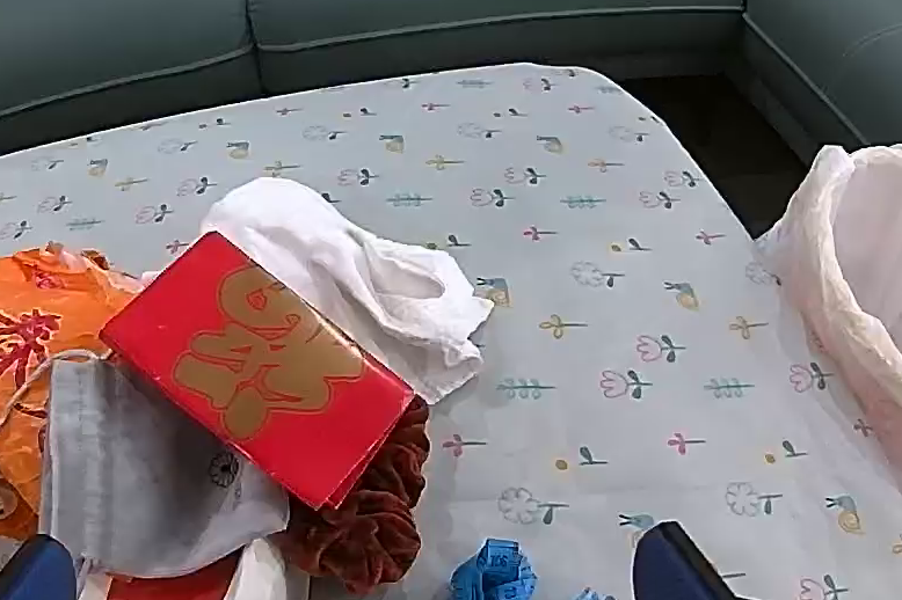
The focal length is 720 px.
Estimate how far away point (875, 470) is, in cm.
25.6
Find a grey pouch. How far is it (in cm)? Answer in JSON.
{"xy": [143, 473], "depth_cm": 23.1}
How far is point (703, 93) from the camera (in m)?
1.18
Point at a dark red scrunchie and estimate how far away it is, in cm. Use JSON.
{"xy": [364, 518], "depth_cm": 24.6}
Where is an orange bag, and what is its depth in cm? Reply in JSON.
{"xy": [11, 341], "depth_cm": 25.4}
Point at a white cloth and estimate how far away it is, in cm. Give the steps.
Location: (358, 271)
Edge pixels: (249, 183), (482, 362)
Span in pixels = sqrt((482 - 249)**2 + (362 - 183)**2) = 294 px
Physical span ~ 13.1 cm
Depth = focal length * physical span / span in pixels = 720 * 13.1 / 294 = 32.1 cm
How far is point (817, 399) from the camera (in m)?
0.29
